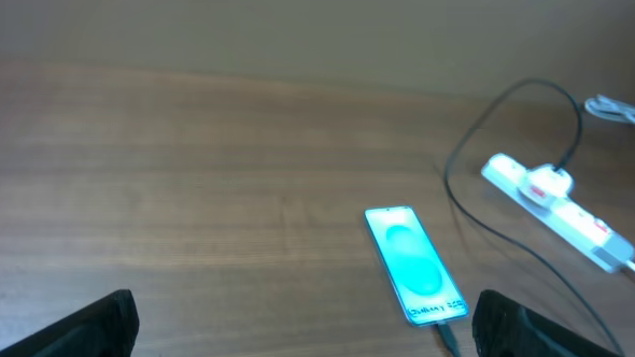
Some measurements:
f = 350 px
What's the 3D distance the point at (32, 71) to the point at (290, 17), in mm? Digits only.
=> 404
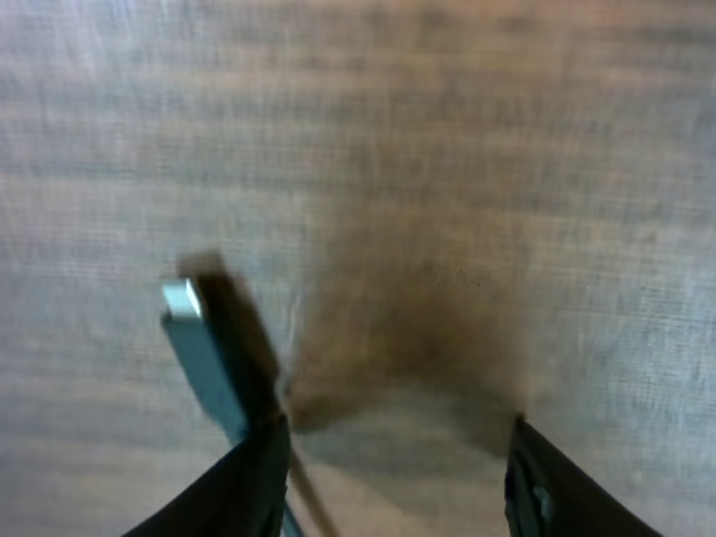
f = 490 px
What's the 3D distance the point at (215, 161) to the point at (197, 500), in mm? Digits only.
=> 47
